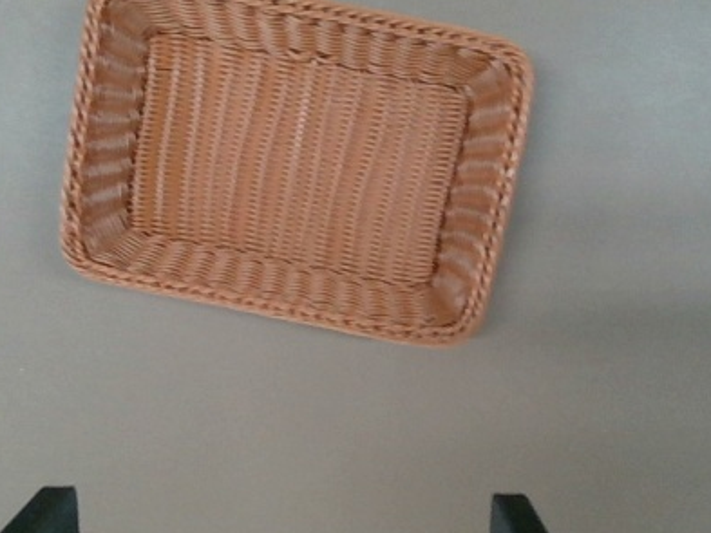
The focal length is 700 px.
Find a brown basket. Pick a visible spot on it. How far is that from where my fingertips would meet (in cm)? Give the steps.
Where the fingertips would meet: pixel (285, 531), depth: about 16.4 cm
Brown basket: pixel (297, 158), depth: about 60.0 cm
Forward = object depth - fingertip depth = 60.0 - 16.4 = 43.6 cm
Right of the fingertips: about -1.7 cm
Down from the fingertips: about -15.5 cm
Total distance = sqrt(forward^2 + right^2 + down^2) = sqrt(43.6^2 + (-1.7)^2 + (-15.5)^2) = 46.3 cm
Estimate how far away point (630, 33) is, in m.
0.58
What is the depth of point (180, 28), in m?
0.58
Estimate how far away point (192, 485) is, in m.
0.66
